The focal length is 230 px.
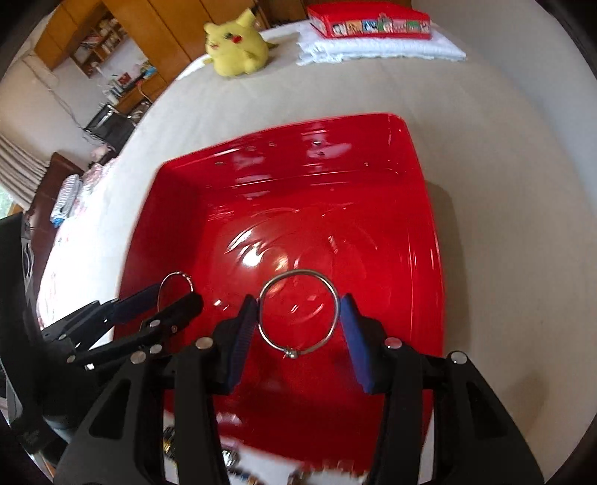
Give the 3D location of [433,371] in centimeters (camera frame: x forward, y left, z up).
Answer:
(6.4, -4.9, -4.6)

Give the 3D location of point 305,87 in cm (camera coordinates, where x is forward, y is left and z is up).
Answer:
(30.2, -0.9, 24.9)

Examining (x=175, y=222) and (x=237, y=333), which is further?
(x=175, y=222)

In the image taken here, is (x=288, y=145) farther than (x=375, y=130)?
Yes

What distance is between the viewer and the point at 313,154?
194mm

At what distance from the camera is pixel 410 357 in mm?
67

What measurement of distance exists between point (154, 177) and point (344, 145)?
19.9cm

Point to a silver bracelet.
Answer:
[300, 274]

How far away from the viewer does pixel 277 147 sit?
190 mm

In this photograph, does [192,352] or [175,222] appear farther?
[175,222]

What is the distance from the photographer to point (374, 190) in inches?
7.75

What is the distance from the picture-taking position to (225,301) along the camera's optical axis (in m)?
0.199

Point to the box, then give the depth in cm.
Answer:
(417, 175), 12.4 cm

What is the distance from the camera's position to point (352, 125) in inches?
6.23

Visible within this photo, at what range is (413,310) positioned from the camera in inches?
5.92

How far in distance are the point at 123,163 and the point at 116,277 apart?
1.109 feet

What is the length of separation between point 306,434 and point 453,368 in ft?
0.459

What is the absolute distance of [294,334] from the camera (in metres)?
0.171

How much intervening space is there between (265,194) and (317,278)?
106 millimetres
